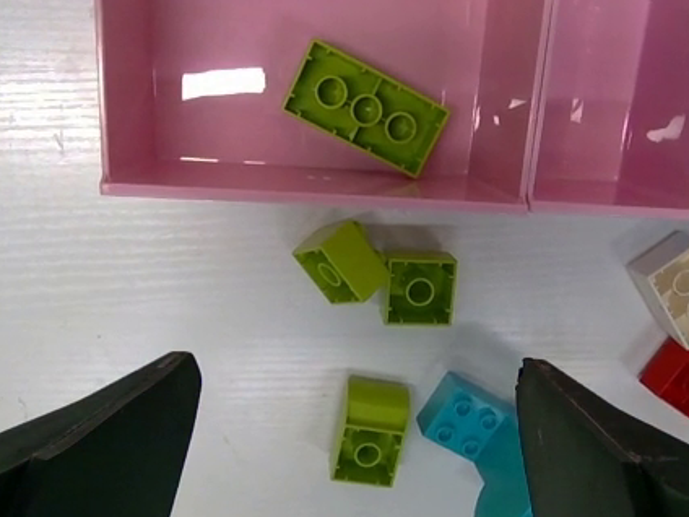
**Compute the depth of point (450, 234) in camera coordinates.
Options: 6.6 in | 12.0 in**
12.0 in

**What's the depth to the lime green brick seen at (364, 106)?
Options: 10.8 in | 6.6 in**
10.8 in

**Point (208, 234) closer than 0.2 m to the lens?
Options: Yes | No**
No

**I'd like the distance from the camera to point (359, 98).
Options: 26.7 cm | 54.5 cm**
26.7 cm

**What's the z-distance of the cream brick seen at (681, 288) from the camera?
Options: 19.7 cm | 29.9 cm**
29.9 cm

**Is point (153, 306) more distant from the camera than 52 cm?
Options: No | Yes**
No

